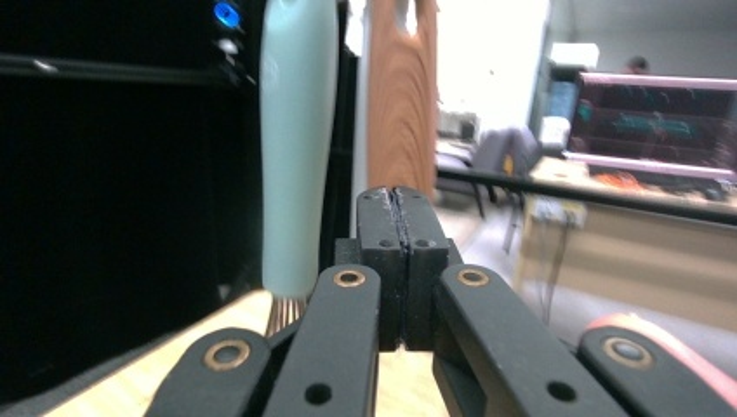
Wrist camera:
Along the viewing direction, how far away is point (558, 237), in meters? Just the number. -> 1.429
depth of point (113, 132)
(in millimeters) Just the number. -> 1040
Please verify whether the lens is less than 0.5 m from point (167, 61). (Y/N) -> N
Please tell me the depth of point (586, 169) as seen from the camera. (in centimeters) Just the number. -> 159.6
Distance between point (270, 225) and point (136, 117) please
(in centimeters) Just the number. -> 116.8
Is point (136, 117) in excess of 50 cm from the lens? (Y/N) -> Y
